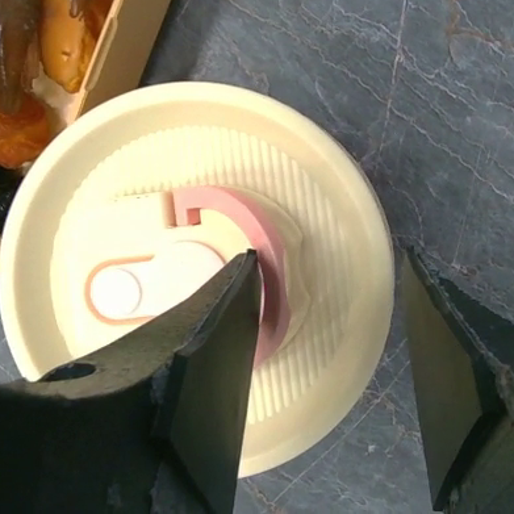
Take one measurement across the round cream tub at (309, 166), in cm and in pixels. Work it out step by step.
Physical size ≈ 11.5 cm
Edge pixels: (24, 180), (383, 346)
Size in pixels = sqrt((383 - 24)^2 + (346 - 180)^2) = 396 px
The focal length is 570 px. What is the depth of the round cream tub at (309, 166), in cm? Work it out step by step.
Distance from the camera = focal length * physical size / size in pixels = 570 * 11.5 / 396 = 16.6 cm
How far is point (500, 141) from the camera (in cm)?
22.2
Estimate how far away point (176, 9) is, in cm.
22.6
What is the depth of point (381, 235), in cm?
16.0
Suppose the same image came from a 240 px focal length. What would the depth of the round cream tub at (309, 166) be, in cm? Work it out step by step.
Distance from the camera = focal length * physical size / size in pixels = 240 * 11.5 / 396 = 7.0 cm
